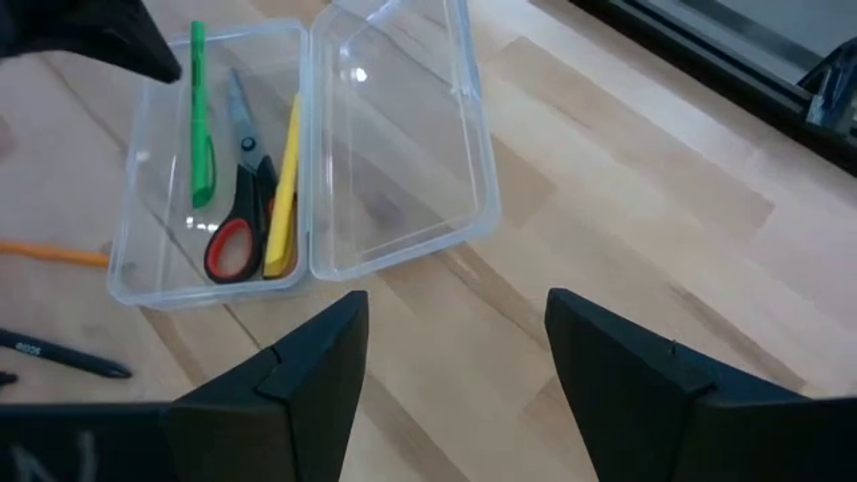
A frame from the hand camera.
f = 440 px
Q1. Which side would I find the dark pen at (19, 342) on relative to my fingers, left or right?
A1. left

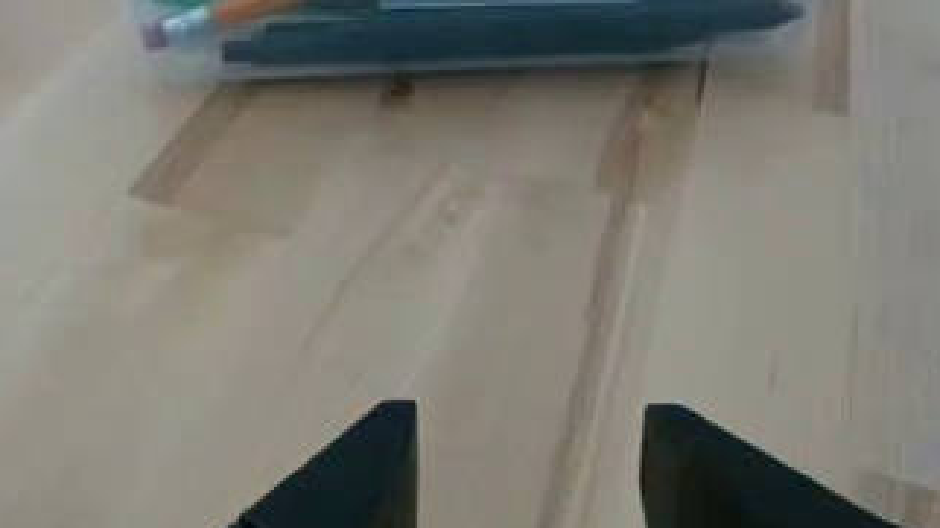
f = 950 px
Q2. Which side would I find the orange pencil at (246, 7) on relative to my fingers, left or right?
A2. left

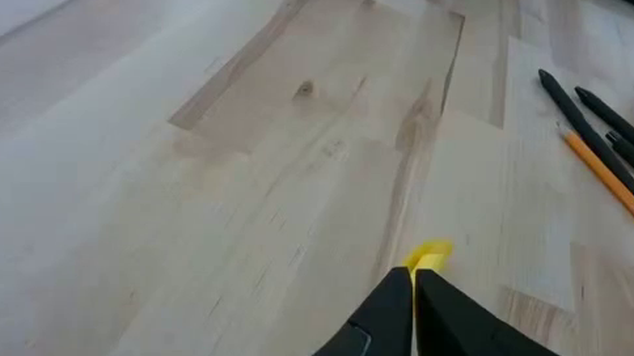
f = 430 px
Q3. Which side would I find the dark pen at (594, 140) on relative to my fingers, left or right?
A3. right

